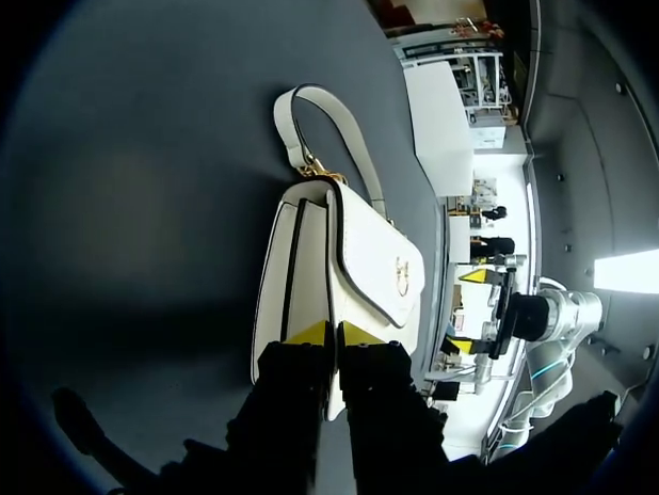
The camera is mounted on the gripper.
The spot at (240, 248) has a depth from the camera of 12.5 cm.
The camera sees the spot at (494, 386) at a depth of 306.1 cm.
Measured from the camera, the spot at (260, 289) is 12.9 cm away.
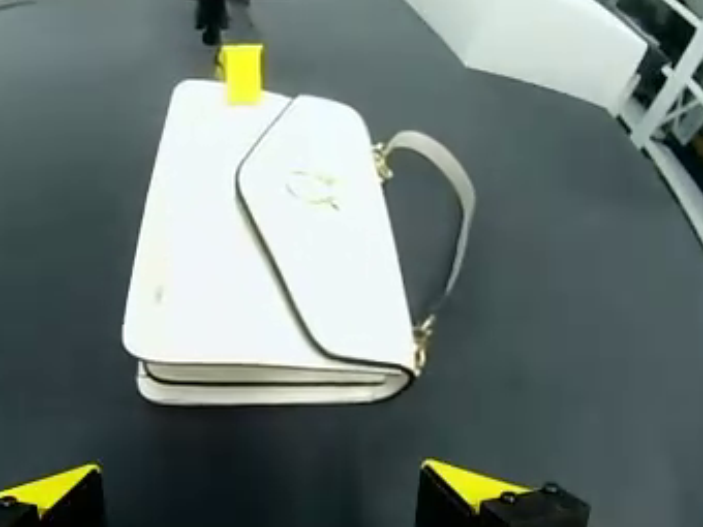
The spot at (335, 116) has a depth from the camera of 27.3 cm.
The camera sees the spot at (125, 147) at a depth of 29.1 cm.
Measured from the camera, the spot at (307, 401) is 21.8 cm away.
